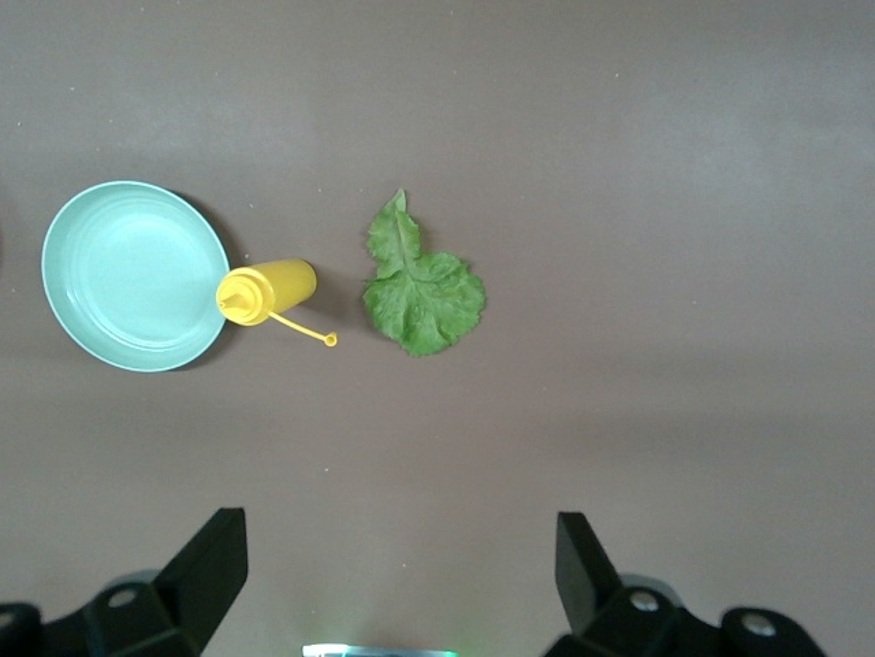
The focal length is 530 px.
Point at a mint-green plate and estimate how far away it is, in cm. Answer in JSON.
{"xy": [134, 263], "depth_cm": 56.3}
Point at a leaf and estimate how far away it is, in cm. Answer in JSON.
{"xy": [424, 300], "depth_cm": 55.8}
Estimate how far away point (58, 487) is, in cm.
62.6
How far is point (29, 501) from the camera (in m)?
0.631
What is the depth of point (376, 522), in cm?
62.4
